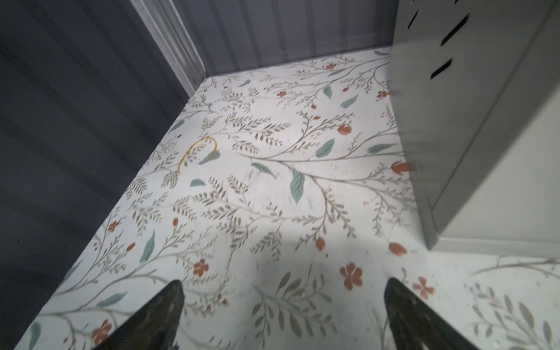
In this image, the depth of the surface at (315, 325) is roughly 13.7 cm.
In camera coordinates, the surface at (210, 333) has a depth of 15.0 cm.
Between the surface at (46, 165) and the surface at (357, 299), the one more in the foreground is the surface at (357, 299).
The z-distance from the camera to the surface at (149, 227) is 22.5 cm.
